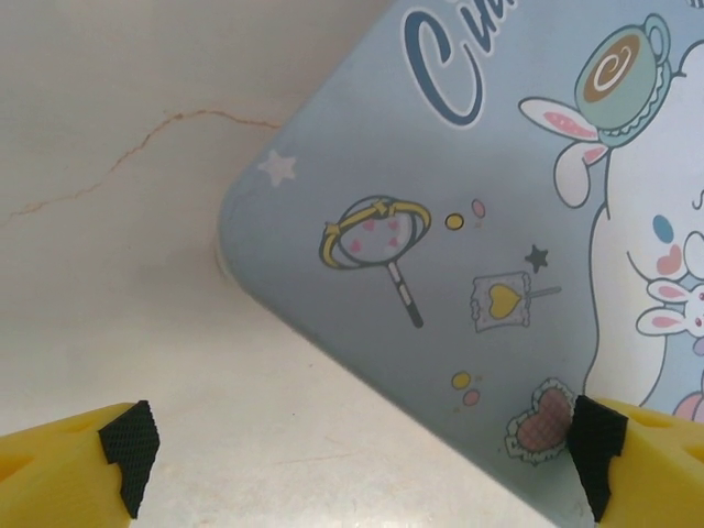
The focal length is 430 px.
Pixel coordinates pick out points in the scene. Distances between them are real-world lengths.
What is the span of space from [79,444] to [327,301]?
0.048 meters

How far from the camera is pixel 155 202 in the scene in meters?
0.134

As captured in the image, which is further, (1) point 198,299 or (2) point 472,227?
(1) point 198,299

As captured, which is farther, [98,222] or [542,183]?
[98,222]

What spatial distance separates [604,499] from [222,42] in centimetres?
16.2

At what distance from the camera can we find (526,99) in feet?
0.296

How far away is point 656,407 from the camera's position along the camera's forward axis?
0.101m

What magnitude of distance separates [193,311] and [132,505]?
0.060 metres

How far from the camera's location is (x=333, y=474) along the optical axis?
0.493 feet

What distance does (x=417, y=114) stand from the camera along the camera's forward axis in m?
0.082

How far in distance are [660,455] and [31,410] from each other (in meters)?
0.150

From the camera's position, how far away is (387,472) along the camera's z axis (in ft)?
0.516

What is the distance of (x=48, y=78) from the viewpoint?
0.411ft

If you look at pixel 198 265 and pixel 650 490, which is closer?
pixel 650 490

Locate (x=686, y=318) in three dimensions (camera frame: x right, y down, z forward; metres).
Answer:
(0.082, 0.013, 0.104)

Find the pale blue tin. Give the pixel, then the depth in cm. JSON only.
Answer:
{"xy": [473, 221], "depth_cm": 8.6}

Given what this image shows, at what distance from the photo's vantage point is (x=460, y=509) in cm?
16.7

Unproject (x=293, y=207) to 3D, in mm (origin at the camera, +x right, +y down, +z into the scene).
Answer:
(-10, -10, 75)
